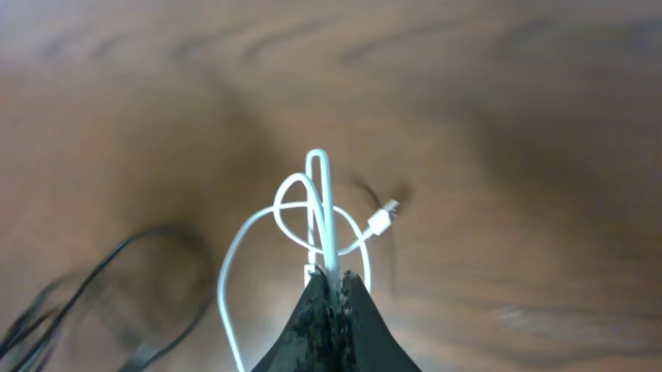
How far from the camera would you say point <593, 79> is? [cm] 26 cm
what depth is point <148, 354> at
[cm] 30 cm
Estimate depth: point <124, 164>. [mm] 354 mm
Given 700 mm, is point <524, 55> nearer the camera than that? Yes
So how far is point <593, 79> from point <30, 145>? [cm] 58 cm
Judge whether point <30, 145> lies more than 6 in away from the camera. Yes
